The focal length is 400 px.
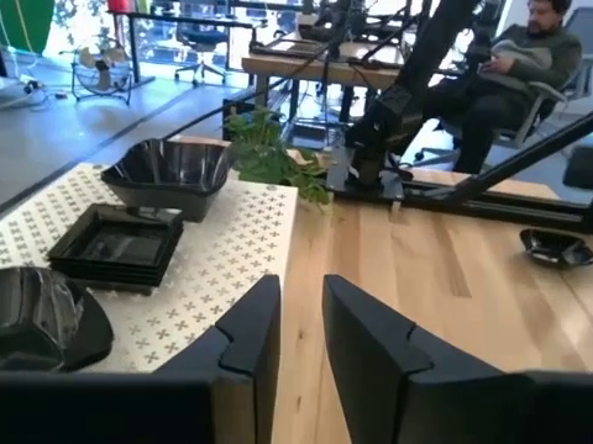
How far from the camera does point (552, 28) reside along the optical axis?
8.456ft

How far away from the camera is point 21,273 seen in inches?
7.89

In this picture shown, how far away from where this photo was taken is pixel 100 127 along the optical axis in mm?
3197

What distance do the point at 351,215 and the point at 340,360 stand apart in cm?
54.7

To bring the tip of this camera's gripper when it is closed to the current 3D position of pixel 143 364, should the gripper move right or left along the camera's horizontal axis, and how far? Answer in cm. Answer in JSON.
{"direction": "left", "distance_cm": 7.7}

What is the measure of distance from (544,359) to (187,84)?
4808 millimetres

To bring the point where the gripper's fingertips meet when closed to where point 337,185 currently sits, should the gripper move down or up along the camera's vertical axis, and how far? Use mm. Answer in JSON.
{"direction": "up", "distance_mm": 80}

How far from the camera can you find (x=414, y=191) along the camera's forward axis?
0.679 m

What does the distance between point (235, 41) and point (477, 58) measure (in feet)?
8.623

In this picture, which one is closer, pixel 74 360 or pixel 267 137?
pixel 74 360

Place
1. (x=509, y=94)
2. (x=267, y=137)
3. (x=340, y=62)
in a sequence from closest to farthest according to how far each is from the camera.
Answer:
(x=267, y=137) < (x=340, y=62) < (x=509, y=94)

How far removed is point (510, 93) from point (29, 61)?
4514 millimetres

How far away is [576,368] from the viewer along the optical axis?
407mm

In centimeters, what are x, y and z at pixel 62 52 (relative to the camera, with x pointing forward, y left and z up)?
(400.0, 245.1, 177.8)

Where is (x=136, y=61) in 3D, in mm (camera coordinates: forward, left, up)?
(3970, 1636, 1644)

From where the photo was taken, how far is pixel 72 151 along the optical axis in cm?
273.7

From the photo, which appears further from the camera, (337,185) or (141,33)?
(141,33)

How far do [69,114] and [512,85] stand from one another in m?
3.416

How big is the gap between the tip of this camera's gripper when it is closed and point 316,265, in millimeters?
400

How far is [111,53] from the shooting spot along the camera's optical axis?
12.444 feet

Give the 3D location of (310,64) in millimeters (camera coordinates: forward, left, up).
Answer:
(1788, -59, 697)

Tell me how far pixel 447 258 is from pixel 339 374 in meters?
0.501

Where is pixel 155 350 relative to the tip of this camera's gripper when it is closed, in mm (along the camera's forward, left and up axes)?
(89, 74, -46)

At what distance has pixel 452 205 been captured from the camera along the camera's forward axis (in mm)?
663

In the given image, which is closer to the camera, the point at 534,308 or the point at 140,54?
the point at 534,308

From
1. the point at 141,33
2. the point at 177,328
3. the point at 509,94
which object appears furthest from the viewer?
the point at 141,33

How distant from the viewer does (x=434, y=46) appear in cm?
53.7
